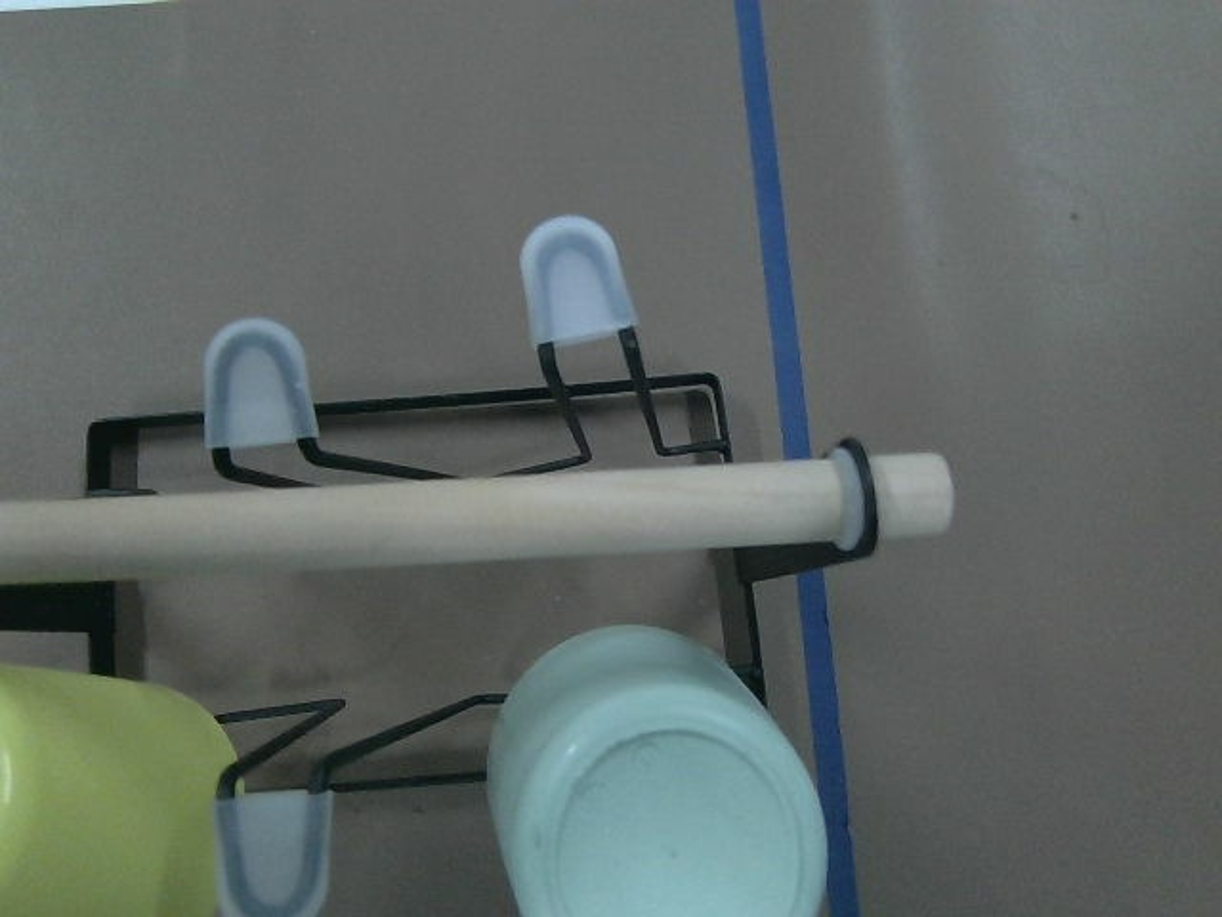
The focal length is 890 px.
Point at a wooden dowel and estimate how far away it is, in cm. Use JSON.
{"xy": [478, 511], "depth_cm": 14.3}
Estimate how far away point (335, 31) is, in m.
0.36
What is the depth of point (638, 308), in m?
0.34
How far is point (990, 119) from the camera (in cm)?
35.3
